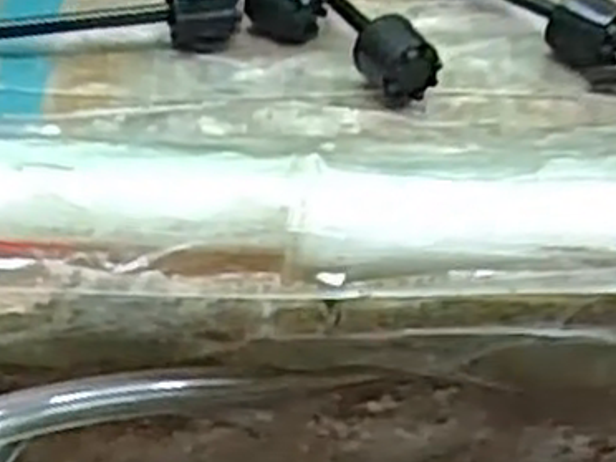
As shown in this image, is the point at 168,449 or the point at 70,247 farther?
the point at 168,449

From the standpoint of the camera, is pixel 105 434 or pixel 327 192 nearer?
pixel 327 192

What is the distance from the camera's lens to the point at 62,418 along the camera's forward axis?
0.725 feet

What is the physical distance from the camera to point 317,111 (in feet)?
0.867

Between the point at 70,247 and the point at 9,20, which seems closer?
the point at 70,247

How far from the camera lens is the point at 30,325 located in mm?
219

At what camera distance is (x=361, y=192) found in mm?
222

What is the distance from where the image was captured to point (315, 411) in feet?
1.017

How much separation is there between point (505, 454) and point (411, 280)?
0.104 m

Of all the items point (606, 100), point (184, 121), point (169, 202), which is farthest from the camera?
point (606, 100)

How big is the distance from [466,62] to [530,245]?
77 mm

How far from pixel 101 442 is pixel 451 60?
12.7 centimetres

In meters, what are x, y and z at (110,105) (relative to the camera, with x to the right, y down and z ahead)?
(-0.044, -0.028, 0.265)

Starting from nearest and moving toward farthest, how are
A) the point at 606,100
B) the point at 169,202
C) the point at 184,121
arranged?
the point at 169,202 < the point at 184,121 < the point at 606,100

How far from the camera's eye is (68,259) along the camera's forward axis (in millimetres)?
220

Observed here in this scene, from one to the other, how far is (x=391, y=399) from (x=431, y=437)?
14 millimetres

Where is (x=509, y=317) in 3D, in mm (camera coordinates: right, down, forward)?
(37, 16, 229)

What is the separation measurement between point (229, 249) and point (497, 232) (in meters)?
0.049

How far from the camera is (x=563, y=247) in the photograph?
22.5cm

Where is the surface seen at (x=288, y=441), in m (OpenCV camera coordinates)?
(-0.005, 0.053, 0.306)

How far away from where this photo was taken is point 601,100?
0.283 metres

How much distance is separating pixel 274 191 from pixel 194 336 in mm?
31

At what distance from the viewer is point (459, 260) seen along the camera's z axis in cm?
22.3
